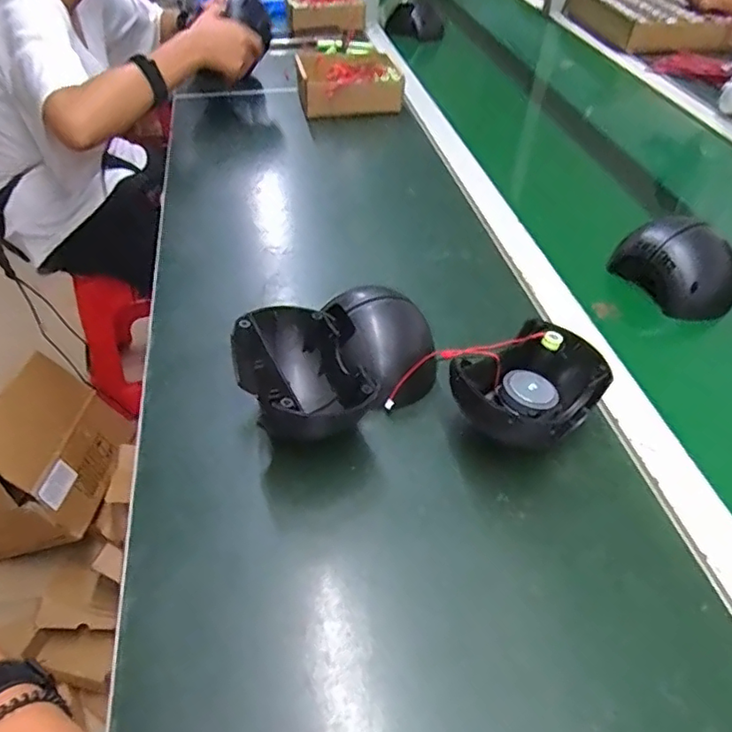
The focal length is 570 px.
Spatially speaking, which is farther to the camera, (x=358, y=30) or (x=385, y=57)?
(x=358, y=30)

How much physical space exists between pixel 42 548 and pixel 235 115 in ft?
2.894

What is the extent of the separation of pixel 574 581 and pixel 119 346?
125.9 centimetres

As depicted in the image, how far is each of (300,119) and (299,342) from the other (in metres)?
0.603

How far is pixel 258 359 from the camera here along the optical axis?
458mm

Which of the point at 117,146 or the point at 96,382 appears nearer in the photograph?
the point at 117,146

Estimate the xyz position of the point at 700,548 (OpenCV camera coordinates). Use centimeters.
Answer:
(23.6, 13.0, 41.0)

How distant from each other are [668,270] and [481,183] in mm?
336

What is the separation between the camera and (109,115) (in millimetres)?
818

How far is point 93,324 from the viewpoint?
1307mm

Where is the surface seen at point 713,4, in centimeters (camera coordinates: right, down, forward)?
(67.2, -69.4, 122.5)

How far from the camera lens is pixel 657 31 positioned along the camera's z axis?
1.195 meters

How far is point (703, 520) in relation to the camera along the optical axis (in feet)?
1.406

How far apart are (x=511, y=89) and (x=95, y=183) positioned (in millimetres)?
1099

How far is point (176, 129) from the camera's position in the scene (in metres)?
0.911

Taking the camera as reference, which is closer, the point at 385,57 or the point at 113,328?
the point at 385,57

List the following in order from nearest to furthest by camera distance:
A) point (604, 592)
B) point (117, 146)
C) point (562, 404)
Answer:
1. point (604, 592)
2. point (562, 404)
3. point (117, 146)

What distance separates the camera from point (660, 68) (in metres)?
1.171

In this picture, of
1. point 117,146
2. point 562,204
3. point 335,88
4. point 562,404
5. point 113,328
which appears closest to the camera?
point 562,404

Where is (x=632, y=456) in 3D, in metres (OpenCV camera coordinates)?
(0.213, 0.074, 0.469)

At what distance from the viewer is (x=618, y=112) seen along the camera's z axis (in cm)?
161.6

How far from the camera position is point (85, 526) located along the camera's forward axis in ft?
3.467

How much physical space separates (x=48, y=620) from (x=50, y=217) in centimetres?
75.3
